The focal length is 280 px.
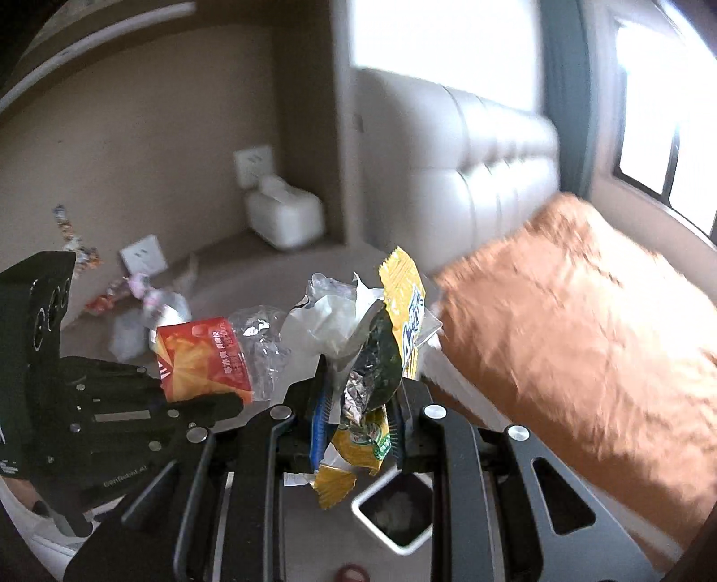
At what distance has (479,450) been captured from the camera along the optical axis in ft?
0.22

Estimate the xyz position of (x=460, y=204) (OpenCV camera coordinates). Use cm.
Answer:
(29.3, -26.0, 72.3)

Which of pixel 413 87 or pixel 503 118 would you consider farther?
pixel 503 118

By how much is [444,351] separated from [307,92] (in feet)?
2.18

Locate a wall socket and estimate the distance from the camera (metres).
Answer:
(252, 163), 0.512 metres

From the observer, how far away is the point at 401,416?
80 millimetres

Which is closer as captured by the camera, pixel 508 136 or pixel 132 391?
pixel 132 391

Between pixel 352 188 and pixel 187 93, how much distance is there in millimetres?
388

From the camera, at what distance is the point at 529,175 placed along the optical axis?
1026 mm

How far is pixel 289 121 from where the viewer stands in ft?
1.52

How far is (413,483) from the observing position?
0.70 meters

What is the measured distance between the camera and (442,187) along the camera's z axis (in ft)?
2.19

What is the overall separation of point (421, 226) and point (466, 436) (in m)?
0.66

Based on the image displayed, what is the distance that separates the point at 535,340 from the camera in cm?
63.4

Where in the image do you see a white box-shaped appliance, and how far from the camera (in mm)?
(287, 217), 458 mm

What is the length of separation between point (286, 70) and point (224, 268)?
1.349ft

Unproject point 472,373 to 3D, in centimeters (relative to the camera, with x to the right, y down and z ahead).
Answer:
(28.7, 19.6, 62.7)

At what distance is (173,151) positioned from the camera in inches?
15.26

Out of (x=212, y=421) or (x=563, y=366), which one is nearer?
(x=212, y=421)
